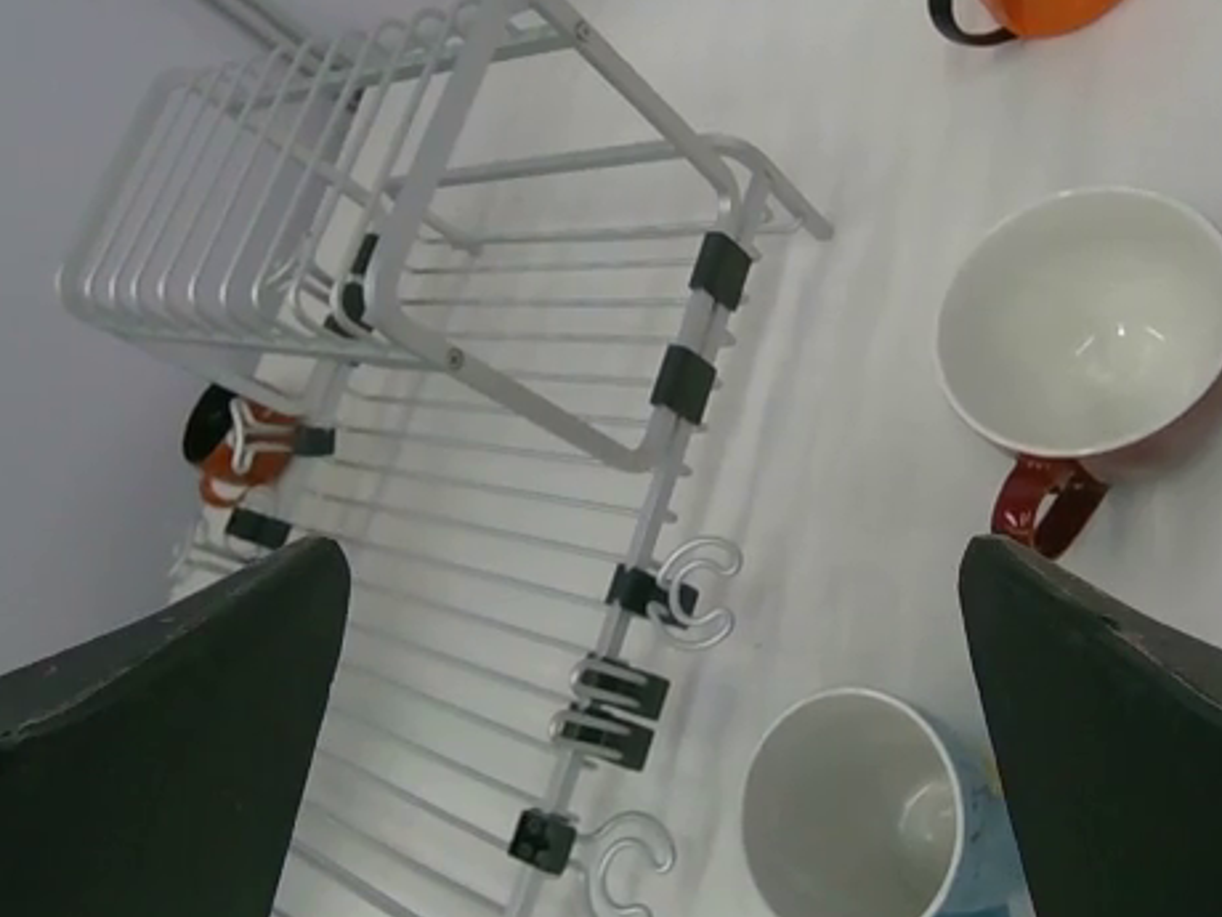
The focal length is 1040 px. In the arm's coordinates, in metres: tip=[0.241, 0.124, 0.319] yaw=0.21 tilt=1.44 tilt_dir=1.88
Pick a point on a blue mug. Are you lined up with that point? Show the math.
Blue mug: pixel (864, 827)
Spot straight below the gripper: (1152, 834)
Gap right in the image ≈ -0.094 m
Gap up in the image ≈ 0.006 m
Image right, in the arm's axes = (cos(yaw), sin(yaw)) = (cos(0.21), sin(0.21)) = (0.978, 0.208)
Image up, in the arm's axes = (-sin(yaw), cos(yaw)) = (-0.208, 0.978)
Move = gap right * image right + gap up * image up = -0.094 * (0.978, 0.208) + 0.006 * (-0.208, 0.978) = (-0.093, -0.014) m
Target = tip + move = (0.241, 0.124) + (-0.093, -0.014) = (0.148, 0.110) m
Length of the move = sqrt((-0.093)^2 + (-0.014)^2) = 0.094 m
Lined up (within 0.02 m)? 0.094 >= 0.02, so no
